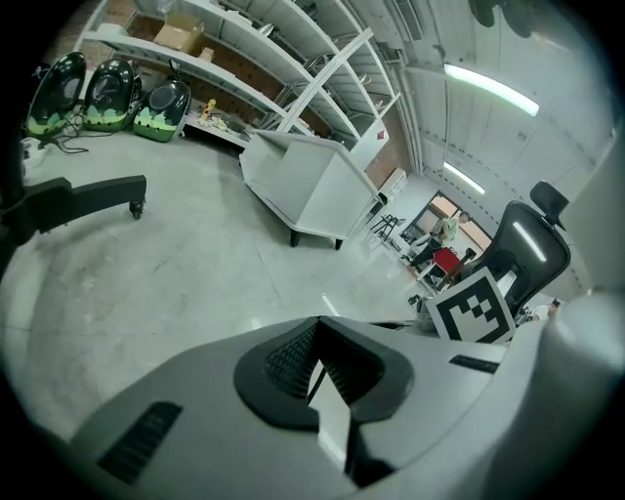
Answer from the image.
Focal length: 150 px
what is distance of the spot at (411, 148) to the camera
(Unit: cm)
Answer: 338.4 centimetres
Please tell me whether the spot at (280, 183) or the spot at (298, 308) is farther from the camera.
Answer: the spot at (280, 183)
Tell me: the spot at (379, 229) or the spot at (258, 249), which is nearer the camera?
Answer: the spot at (258, 249)
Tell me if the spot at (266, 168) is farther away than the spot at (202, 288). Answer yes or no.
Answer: yes
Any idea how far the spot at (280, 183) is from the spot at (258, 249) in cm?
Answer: 34.5 centimetres
